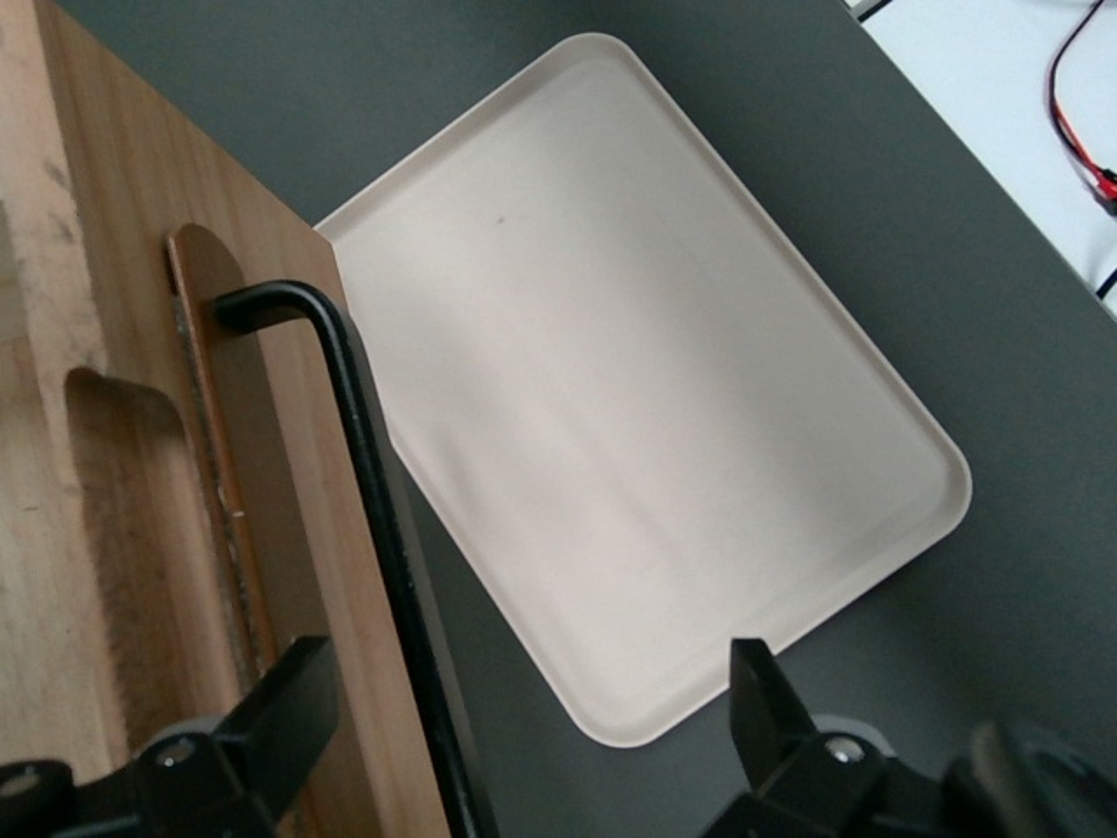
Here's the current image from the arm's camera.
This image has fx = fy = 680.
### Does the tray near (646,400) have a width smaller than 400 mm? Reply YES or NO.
YES

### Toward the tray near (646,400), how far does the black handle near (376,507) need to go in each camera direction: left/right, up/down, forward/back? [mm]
right: 97, up: 34, forward: 248

